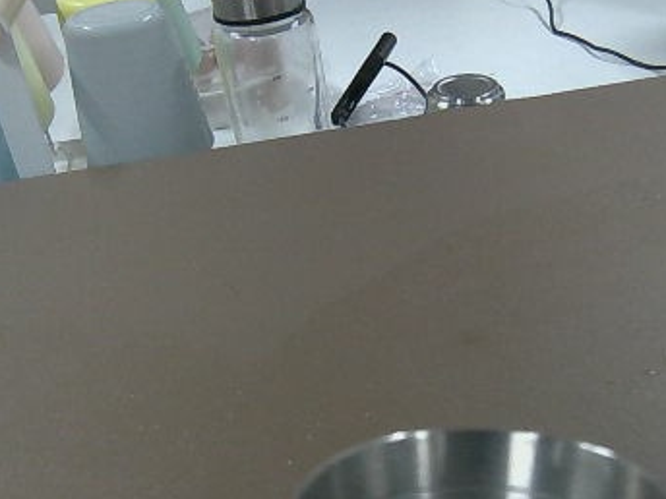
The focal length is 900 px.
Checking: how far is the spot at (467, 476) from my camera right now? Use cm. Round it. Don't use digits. twenty centimetres
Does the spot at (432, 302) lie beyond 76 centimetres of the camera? no
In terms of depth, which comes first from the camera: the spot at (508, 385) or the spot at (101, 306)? the spot at (508, 385)
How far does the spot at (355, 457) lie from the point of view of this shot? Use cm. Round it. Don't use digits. twenty centimetres
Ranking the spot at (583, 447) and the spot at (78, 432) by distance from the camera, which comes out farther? the spot at (78, 432)
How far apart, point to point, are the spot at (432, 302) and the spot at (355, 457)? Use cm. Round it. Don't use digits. fifteen centimetres
